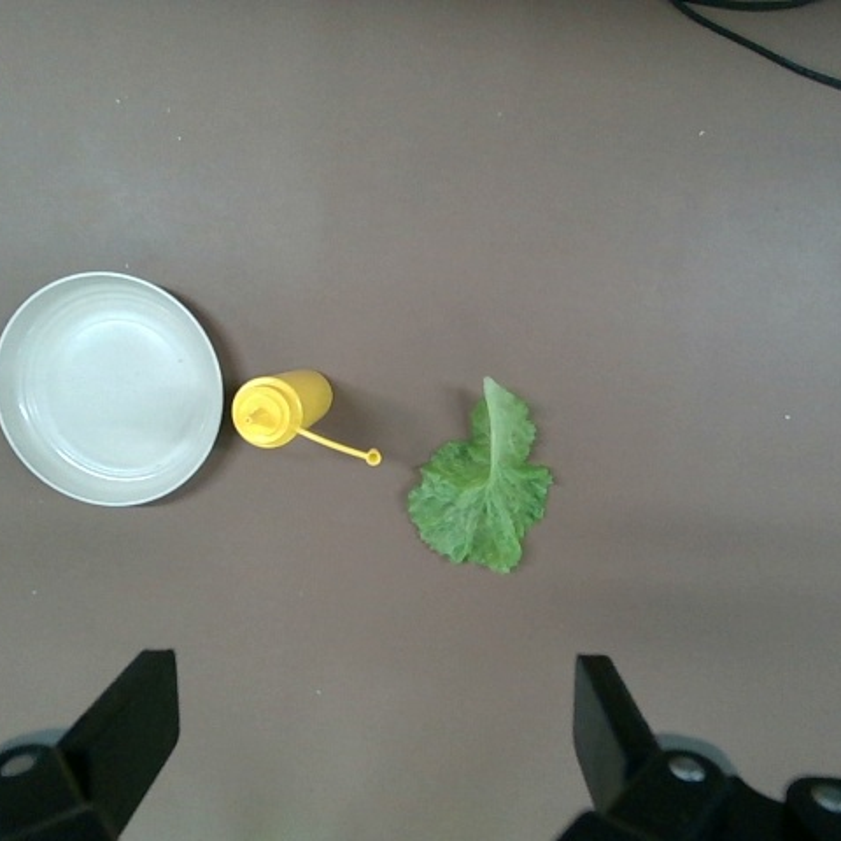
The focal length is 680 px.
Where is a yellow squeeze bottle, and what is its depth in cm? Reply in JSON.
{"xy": [279, 409], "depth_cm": 44.2}
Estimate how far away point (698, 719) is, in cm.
62.2
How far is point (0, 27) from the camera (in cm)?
55.4
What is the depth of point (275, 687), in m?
0.630
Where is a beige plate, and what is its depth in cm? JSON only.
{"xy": [109, 391], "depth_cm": 58.7}
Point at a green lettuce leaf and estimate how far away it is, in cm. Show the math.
Location: (479, 482)
Edge pixels: (448, 558), (526, 403)
Span in the image = √((526 - 448)² + (558 - 403)²) = 174 px
Physical span ≈ 15.2 cm
Depth = focal length × physical span / span in the image = 680 × 15.2 / 174 = 59.4 cm
